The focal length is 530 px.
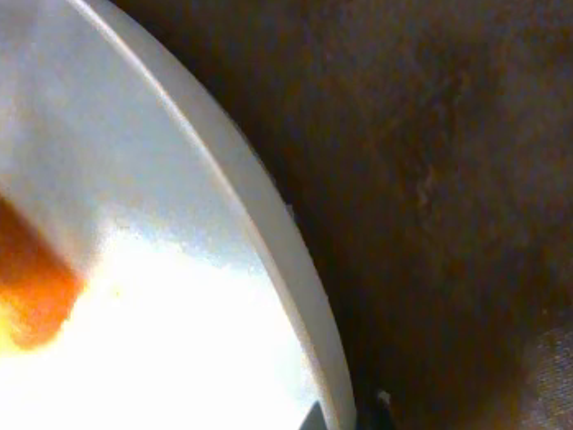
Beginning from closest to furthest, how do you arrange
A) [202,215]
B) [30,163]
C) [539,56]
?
1. [539,56]
2. [202,215]
3. [30,163]

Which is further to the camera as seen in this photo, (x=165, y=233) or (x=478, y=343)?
(x=165, y=233)

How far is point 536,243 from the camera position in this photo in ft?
0.24

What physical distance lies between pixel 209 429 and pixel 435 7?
0.326 feet

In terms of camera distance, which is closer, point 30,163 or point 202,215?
point 202,215

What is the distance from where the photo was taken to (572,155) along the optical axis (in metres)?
0.07

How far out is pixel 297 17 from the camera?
8.6cm

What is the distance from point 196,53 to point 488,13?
0.05 meters

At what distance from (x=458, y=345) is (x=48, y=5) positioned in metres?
0.10

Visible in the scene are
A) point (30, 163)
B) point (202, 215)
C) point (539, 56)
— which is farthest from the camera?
point (30, 163)

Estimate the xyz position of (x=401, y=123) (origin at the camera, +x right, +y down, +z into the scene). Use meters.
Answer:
(0.018, -0.014, 0.080)

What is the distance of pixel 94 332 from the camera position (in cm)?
13.7

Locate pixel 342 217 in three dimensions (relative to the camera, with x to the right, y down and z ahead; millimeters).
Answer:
(10, 0, 91)

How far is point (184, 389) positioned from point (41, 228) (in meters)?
0.05

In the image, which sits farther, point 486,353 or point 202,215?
point 202,215

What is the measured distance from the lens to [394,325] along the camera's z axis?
90 mm

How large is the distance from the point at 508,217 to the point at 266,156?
4.3cm

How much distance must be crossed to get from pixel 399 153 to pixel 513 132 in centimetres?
1.7

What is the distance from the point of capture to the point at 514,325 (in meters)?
0.08

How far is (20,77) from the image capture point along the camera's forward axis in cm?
12.5

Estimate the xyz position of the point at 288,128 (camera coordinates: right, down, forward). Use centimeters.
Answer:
(0.1, -1.5, 9.2)

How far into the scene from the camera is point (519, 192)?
73 mm

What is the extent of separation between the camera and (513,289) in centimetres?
7.7
